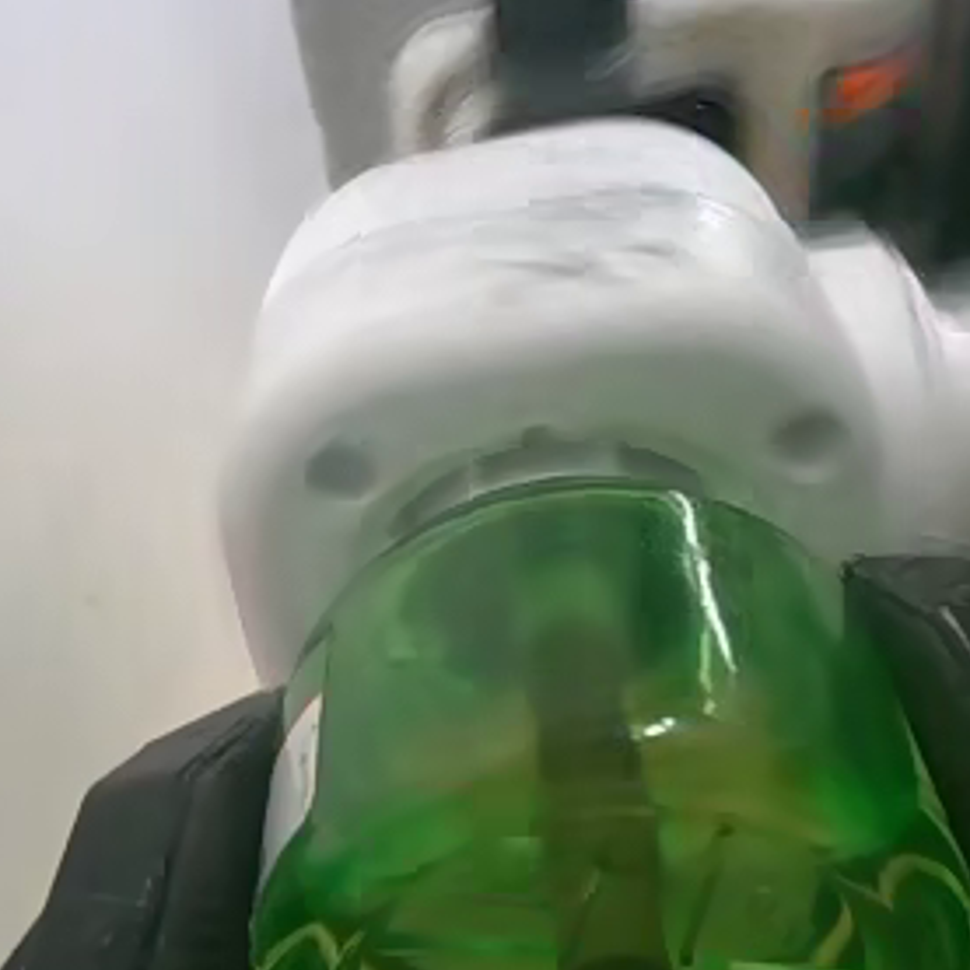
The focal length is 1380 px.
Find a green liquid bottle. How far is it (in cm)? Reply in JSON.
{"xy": [618, 894], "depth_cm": 8.0}
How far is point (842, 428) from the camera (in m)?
0.103
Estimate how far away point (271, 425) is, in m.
0.102
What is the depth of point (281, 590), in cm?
10.9
